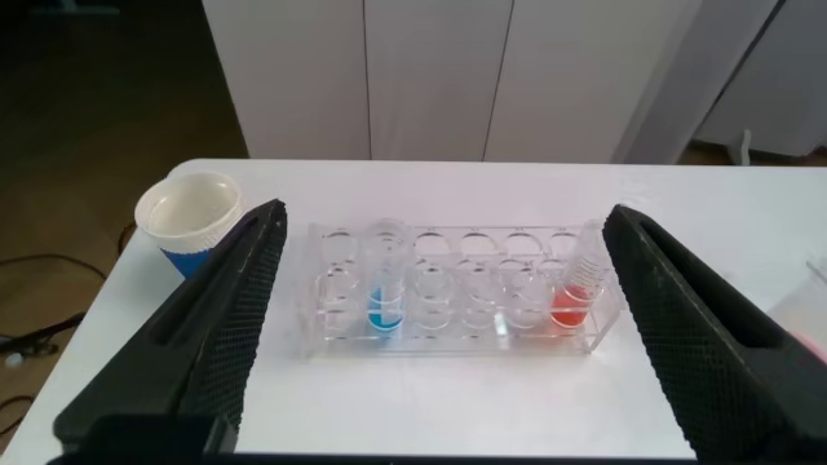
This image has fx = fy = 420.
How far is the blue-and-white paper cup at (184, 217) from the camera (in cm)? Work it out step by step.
Real size ~ 7.6 cm
Opposite edges: (158, 244), (226, 176)
Size in the image = sqrt((226 - 158)**2 + (244 - 176)**2) = 96 px
Depth = focal length * real size / size in the image = 420 * 7.6 / 96 = 33.2 cm
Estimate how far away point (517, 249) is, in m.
0.335
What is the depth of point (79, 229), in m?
1.436
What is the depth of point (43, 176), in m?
1.613
